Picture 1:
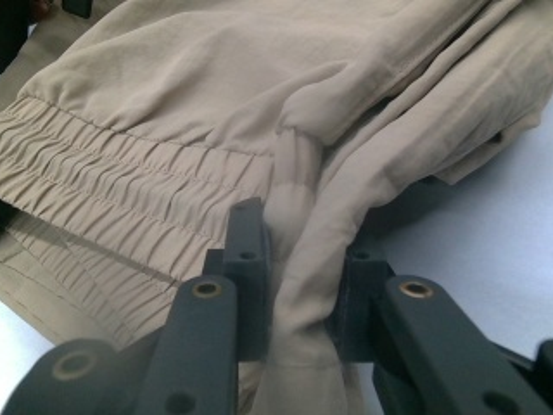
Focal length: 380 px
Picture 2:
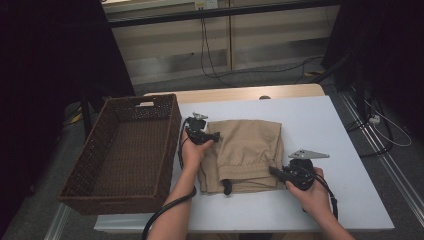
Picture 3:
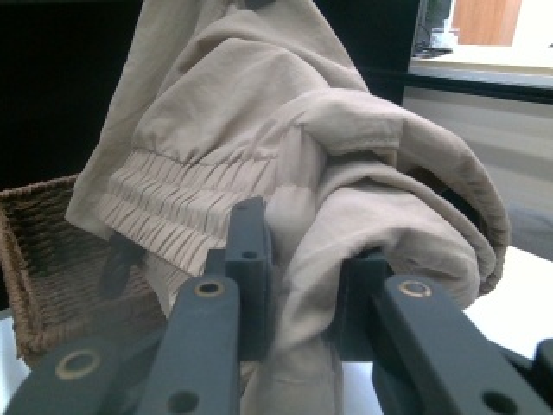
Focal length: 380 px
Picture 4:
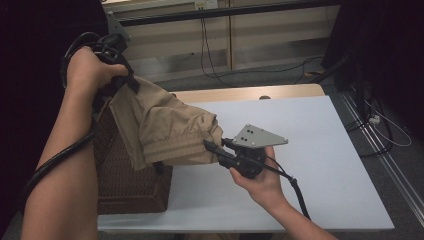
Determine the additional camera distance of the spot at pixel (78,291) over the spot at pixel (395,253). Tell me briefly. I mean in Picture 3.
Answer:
Roughly 0.343m.
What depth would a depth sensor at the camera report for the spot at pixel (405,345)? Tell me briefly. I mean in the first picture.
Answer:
0.062m, roughly.
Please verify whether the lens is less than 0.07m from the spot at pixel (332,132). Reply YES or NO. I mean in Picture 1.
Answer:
NO
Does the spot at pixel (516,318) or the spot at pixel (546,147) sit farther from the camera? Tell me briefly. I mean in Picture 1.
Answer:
The spot at pixel (546,147) lies farther out.
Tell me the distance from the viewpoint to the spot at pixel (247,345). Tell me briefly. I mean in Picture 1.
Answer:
0.078m, roughly.
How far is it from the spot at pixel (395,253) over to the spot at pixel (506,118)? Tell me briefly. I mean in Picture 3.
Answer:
About 1.514m apart.
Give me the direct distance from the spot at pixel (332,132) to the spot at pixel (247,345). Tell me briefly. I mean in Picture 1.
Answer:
Around 0.054m, point to point.
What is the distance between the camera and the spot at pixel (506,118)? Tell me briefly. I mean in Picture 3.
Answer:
Estimated at 1.352m.
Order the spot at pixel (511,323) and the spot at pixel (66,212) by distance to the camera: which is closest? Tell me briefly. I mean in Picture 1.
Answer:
Should be the spot at pixel (511,323).
